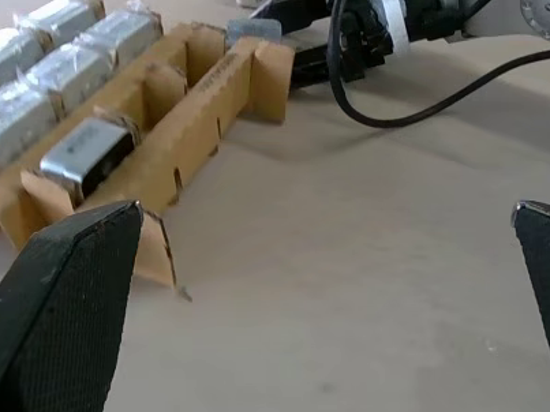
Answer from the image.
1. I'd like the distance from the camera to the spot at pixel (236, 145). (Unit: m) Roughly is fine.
0.32 m.
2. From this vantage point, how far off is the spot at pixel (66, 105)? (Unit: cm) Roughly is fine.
28 cm.
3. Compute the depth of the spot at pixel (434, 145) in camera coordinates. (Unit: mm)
324 mm.
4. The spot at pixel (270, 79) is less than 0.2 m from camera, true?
No.
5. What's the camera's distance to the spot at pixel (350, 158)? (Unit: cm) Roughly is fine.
31 cm.
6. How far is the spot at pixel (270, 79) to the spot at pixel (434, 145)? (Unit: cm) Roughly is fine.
11 cm.
